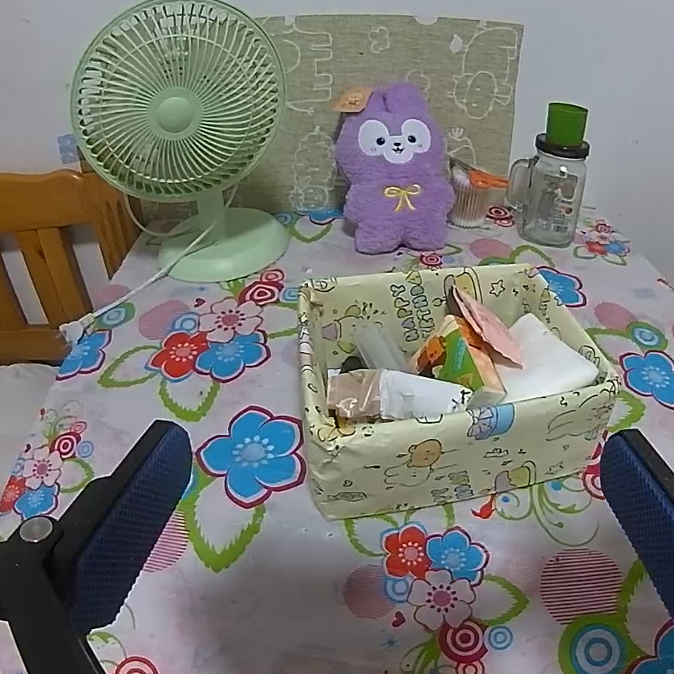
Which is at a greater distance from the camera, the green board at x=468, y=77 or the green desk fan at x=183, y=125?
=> The green board
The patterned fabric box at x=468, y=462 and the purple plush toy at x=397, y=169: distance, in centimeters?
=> About 39.4cm
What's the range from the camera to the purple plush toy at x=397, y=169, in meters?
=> About 0.589m
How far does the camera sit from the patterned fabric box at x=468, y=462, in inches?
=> About 11.2in
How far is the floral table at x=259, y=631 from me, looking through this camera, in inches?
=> About 9.3in
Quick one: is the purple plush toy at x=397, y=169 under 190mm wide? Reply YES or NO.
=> YES
